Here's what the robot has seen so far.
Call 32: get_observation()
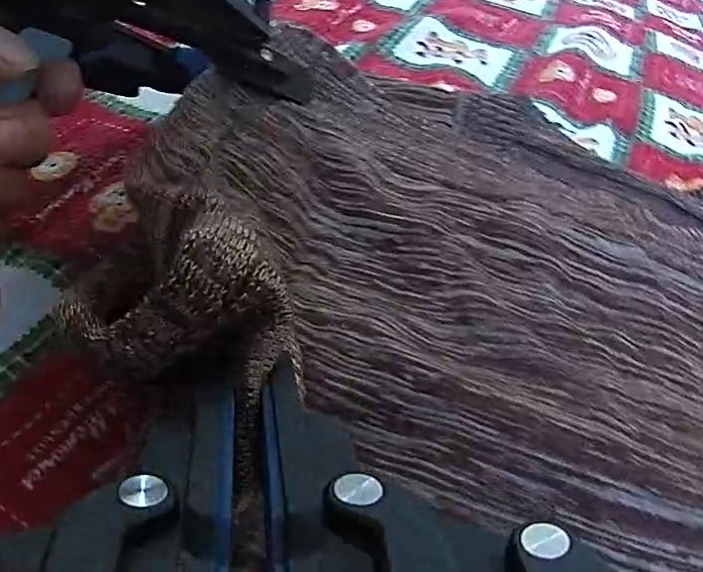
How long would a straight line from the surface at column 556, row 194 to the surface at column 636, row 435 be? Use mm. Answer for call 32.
I'd say 117 mm.

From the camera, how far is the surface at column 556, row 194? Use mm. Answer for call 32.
Somewhere near 254 mm.

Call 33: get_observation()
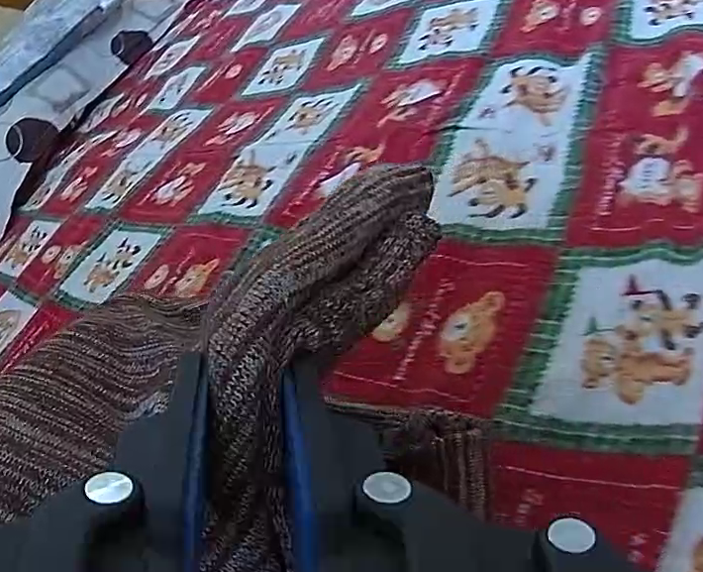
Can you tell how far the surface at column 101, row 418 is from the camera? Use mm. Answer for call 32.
Maybe 162 mm.

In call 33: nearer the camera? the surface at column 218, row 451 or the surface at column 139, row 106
the surface at column 218, row 451

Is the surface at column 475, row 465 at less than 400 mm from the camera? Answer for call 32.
Yes.

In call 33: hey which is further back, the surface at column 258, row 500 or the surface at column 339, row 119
Looks like the surface at column 339, row 119.

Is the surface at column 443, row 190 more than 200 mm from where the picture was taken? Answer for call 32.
Yes.

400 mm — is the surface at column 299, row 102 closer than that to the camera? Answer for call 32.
Yes.

